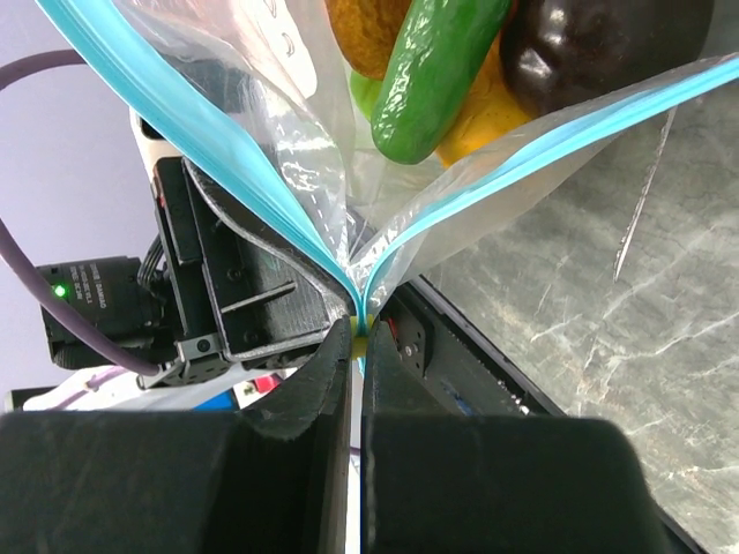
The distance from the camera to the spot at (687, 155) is 18 centimetres.
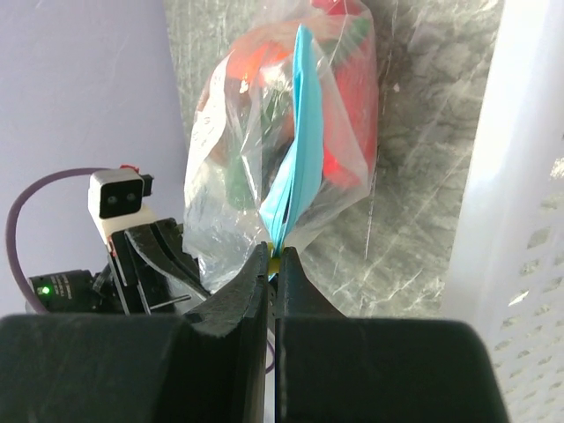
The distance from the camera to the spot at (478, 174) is 9 centimetres.
